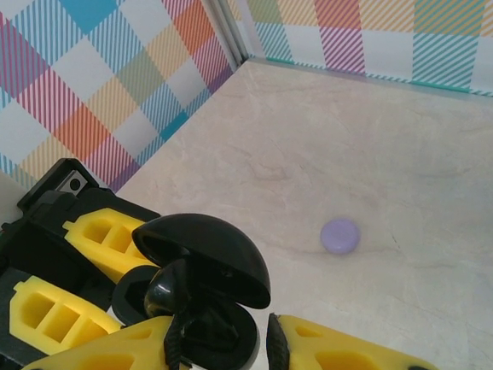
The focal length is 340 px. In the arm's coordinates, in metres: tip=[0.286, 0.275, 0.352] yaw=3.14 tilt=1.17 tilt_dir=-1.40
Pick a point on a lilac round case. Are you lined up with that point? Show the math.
Lilac round case: pixel (340, 235)
Spot straight below the gripper: (226, 335)
Error right in the image ~ 0.044 m
Error up in the image ~ 0.216 m
Image right, in the arm's axes = (cos(yaw), sin(yaw)) = (cos(3.14), sin(3.14)) = (-1.000, 0.002)
Image up, in the arm's axes = (-sin(yaw), cos(yaw)) = (-0.002, -1.000)
Move = error right * image right + error up * image up = 0.044 * (-1.000, 0.002) + 0.216 * (-0.002, -1.000) = (-0.044, -0.216) m
New position = tip + move = (0.286, 0.275) + (-0.044, -0.216) = (0.242, 0.059) m
Length of the move = sqrt((-0.044)**2 + (-0.216)**2) = 0.220 m
Lined up (within 0.02 m)? 0.220 >= 0.02, so no
